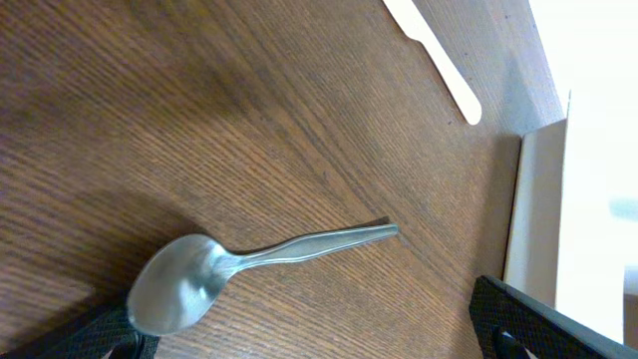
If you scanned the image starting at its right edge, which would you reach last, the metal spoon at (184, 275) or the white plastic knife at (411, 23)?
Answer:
The metal spoon.
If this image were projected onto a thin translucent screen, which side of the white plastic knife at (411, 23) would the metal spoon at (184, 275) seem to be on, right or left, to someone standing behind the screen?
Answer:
Right.
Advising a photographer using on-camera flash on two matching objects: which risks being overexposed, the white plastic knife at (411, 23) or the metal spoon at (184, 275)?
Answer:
The metal spoon.
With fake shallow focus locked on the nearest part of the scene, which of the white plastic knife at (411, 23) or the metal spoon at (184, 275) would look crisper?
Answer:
The metal spoon.
